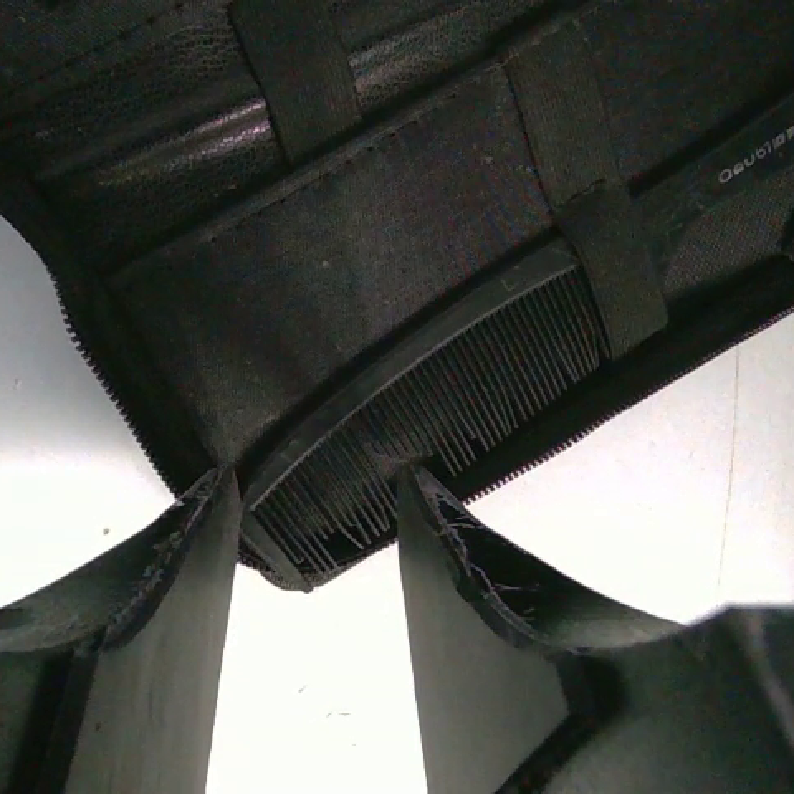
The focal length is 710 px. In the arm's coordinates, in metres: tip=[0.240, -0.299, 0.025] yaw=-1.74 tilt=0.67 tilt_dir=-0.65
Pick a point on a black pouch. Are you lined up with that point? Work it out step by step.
Black pouch: pixel (406, 222)
Spot straight below the gripper: (300, 473)
Offset right in the image ≈ 0.024 m
Offset up in the image ≈ 0.053 m
Image right, in the arm's axes = (cos(yaw), sin(yaw)) = (cos(-1.74), sin(-1.74)) = (-0.168, -0.986)
Image up, in the arm's axes = (-sin(yaw), cos(yaw)) = (0.986, -0.168)
Move = offset right × image right + offset up × image up = 0.024 × (-0.168, -0.986) + 0.053 × (0.986, -0.168) = (0.048, -0.033) m
Goal = tip + move = (0.240, -0.299) + (0.048, -0.033) = (0.288, -0.332) m
Length of the move = √(0.048² + (-0.033)²) = 0.058 m
Lined up (within 0.02 m)? 0.058 ≥ 0.02, so no
